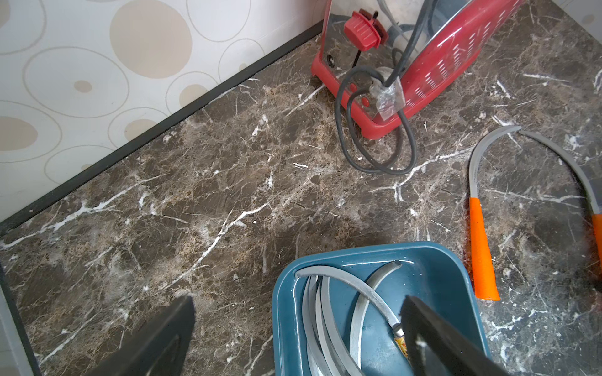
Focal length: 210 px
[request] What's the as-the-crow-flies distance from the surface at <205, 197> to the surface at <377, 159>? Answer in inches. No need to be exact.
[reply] The distance from the surface at <205, 197> to the surface at <377, 159> is 12 inches.
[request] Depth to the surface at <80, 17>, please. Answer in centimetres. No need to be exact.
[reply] The distance between the lens and the surface at <80, 17> is 24 centimetres.
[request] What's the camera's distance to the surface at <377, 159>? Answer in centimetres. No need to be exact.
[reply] The distance between the lens and the surface at <377, 159> is 37 centimetres.
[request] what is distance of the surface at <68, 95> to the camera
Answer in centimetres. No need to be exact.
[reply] Looking through the camera, the surface at <68, 95> is about 29 centimetres away.
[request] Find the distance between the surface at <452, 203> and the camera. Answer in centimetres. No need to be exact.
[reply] Looking through the camera, the surface at <452, 203> is about 35 centimetres away.
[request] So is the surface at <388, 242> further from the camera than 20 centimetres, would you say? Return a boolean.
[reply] true
